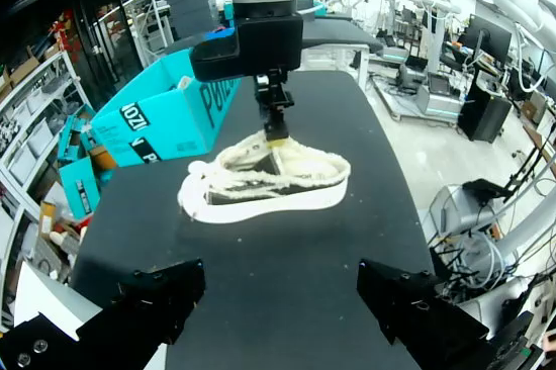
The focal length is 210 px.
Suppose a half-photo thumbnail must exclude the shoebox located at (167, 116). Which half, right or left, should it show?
Right
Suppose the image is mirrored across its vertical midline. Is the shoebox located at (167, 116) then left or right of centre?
Right
